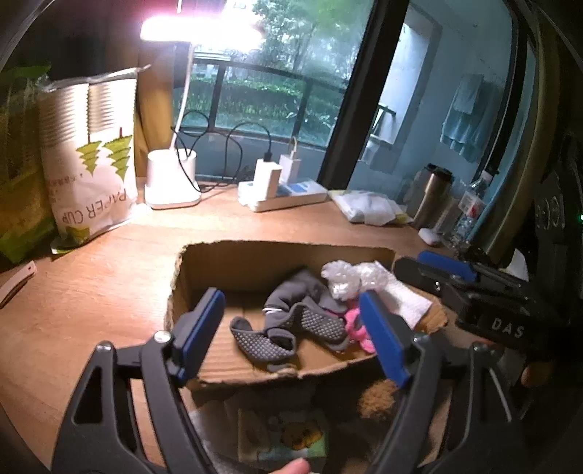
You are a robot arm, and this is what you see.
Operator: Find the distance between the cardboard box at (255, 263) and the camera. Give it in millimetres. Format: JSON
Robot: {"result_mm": 228}
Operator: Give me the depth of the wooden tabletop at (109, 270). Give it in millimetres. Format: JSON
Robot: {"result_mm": 203}
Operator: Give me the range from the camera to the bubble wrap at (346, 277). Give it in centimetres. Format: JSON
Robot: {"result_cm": 22.0}
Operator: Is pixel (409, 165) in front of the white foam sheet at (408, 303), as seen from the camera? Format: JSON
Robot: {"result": false}
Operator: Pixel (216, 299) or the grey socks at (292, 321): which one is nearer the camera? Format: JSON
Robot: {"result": "pixel (216, 299)"}
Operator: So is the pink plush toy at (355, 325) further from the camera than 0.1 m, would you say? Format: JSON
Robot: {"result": true}
